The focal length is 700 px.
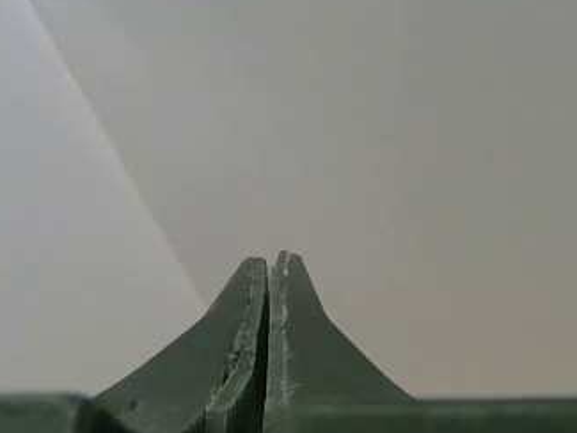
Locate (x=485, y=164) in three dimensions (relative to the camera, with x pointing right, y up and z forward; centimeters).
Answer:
(19.9, 5.3, 70.4)

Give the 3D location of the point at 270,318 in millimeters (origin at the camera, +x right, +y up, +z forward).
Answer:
(-3, -15, 108)

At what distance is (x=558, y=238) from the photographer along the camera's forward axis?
70.0 cm

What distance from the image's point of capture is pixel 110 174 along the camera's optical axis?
979 millimetres

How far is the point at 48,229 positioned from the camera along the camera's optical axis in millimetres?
903

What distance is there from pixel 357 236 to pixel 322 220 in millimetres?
50

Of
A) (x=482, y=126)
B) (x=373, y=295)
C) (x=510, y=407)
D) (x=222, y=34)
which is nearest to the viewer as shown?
(x=510, y=407)

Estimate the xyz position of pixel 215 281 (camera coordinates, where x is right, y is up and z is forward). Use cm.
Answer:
(-10.9, -9.6, 105.8)

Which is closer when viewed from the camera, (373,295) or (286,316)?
(286,316)

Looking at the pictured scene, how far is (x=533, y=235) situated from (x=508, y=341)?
152mm

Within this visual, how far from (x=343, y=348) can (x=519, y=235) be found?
2.195ft

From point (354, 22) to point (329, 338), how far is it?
2.115ft

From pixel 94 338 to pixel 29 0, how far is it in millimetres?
464

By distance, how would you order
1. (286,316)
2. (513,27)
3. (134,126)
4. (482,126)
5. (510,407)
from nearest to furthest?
(510,407)
(286,316)
(513,27)
(482,126)
(134,126)

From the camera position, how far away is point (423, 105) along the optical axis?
0.709 meters

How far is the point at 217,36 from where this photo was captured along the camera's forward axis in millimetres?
816

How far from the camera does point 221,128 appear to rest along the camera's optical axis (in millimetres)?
889

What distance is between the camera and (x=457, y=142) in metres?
0.710

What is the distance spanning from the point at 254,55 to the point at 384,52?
16.7 cm

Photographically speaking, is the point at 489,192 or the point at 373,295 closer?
the point at 489,192

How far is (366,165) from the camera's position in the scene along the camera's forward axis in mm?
788

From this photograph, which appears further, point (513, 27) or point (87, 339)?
point (87, 339)

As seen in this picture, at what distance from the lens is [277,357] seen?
92mm
